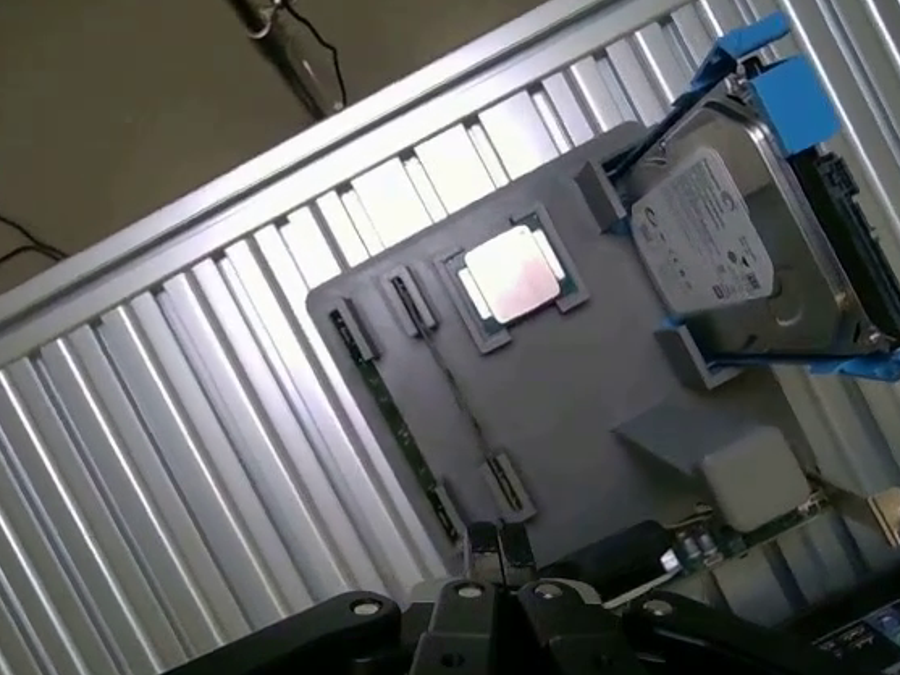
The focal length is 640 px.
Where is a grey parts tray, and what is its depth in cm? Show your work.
Pixel: (551, 378)
Endpoints: (392, 466), (663, 322)
Apparent size = √((663 − 392)² + (466 − 322)²) = 307 px
Physical size ≈ 16.6 cm
Distance = focal length × physical size ÷ apparent size = 640 × 16.6 ÷ 307 = 34.6 cm
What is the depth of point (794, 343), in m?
0.234
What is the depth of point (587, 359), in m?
0.342
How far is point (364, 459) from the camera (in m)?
0.354
